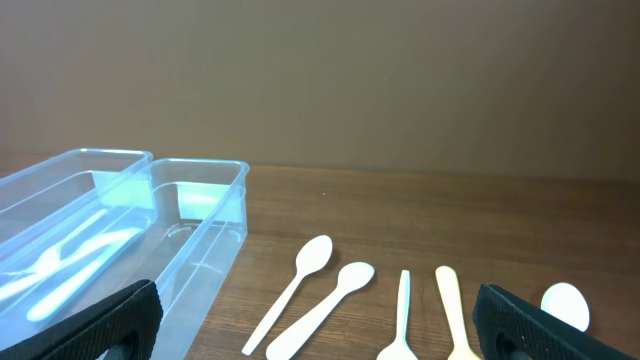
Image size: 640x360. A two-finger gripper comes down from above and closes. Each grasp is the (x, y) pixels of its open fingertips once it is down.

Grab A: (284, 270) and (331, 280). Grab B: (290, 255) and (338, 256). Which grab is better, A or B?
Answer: B

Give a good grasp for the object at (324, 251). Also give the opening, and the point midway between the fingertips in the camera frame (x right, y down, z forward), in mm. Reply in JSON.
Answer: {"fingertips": [[289, 256], [339, 259]], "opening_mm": 60, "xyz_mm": [-4, 95, 389]}

